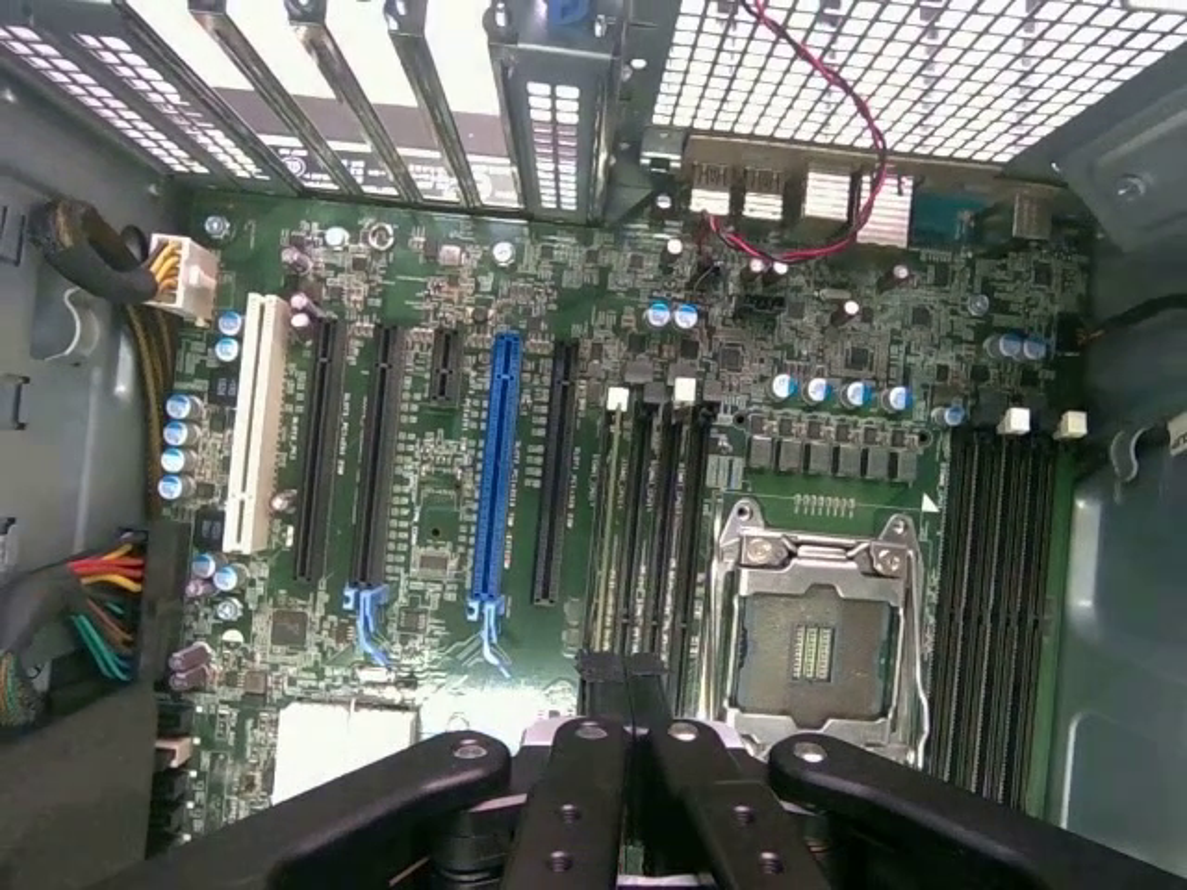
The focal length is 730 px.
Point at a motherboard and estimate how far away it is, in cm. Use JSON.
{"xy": [485, 449], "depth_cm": 24.8}
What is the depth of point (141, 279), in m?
0.21
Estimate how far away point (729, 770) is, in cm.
9.8
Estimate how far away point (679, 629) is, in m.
0.26
